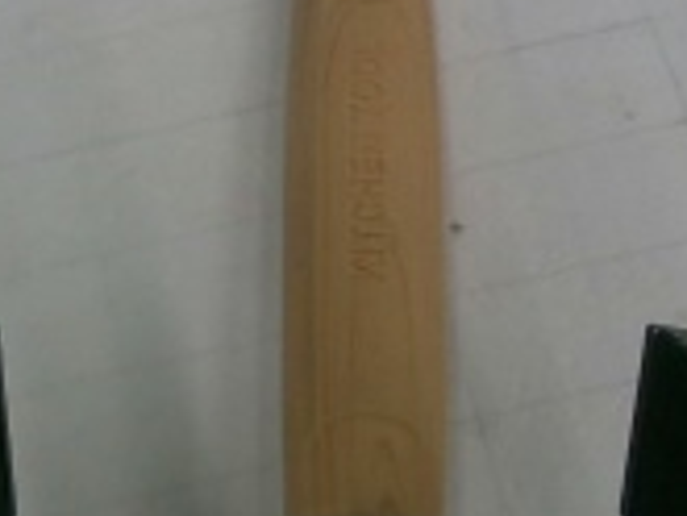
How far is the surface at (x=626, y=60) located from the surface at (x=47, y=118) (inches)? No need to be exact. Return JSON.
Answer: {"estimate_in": 4}
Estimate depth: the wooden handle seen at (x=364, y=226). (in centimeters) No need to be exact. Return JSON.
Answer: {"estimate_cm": 13}
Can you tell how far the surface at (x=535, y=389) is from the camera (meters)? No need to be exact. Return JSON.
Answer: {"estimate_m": 0.14}
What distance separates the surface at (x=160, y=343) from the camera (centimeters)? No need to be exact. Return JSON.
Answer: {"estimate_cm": 14}
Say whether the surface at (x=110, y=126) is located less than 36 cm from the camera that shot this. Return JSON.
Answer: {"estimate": true}
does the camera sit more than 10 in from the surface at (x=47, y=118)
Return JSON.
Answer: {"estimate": false}
